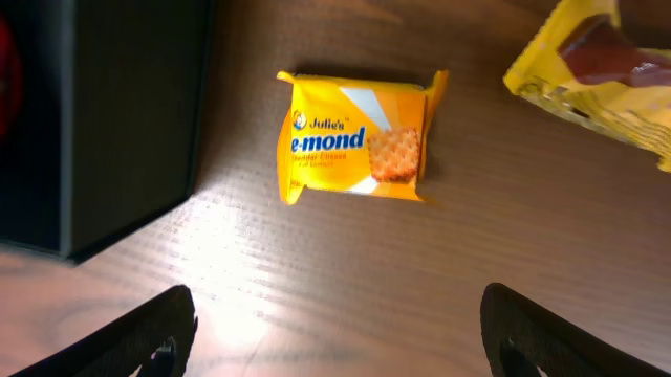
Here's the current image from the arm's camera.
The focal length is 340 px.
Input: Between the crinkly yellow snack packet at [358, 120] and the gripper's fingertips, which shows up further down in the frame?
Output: The gripper's fingertips
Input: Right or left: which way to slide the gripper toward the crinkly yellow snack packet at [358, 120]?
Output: Right
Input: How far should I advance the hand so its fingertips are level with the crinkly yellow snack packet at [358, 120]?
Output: Approx. 2.8 in
